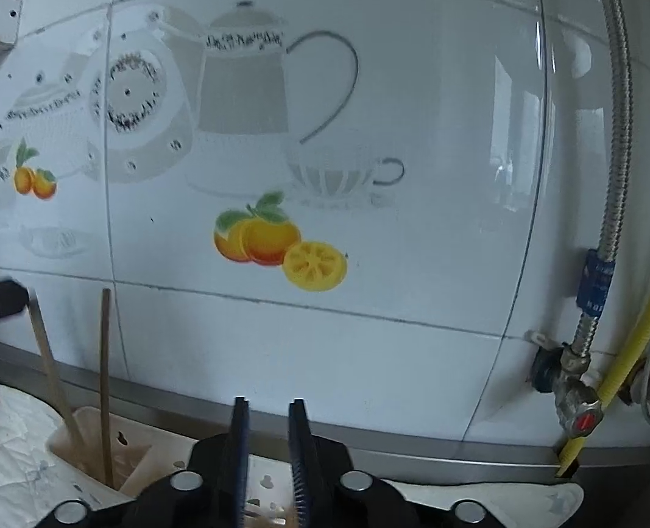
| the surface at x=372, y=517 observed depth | 0.063 m. |
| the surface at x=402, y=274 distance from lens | 0.266 m. |
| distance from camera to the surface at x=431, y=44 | 0.216 m. |
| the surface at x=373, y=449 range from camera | 0.296 m. |
